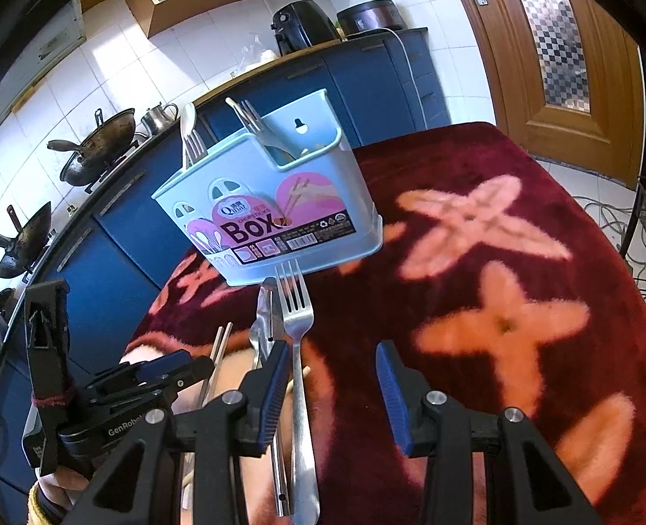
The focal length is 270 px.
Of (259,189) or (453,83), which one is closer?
(259,189)

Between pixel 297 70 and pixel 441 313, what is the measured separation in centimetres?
86.0

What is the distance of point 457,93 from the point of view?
3.725 feet

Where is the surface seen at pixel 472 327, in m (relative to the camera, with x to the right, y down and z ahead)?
(0.088, 0.037, 0.138)

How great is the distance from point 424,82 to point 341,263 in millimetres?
1339

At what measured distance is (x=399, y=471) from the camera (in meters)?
0.100

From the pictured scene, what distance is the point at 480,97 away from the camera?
3.456ft

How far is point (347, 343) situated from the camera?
0.567ft

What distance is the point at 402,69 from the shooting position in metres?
0.958

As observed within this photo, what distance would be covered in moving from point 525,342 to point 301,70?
2.982 feet

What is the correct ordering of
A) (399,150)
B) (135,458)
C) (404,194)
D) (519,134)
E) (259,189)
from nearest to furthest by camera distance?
(135,458) < (259,189) < (404,194) < (399,150) < (519,134)

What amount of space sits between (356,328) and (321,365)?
35 millimetres

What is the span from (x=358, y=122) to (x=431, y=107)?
570 millimetres

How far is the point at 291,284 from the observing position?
0.237 meters

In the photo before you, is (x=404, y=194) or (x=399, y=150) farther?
(x=399, y=150)

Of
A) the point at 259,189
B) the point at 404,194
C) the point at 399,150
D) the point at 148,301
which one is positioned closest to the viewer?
the point at 259,189

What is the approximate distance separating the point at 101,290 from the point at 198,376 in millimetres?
603

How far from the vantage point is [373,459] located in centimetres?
11.1

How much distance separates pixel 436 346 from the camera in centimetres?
14.1

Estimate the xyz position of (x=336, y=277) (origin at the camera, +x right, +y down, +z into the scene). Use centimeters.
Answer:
(1.2, 1.3, 22.8)

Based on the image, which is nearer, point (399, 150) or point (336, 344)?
point (336, 344)

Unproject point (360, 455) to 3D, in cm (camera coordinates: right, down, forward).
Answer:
(1.9, 10.2, 11.5)

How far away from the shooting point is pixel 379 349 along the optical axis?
112mm
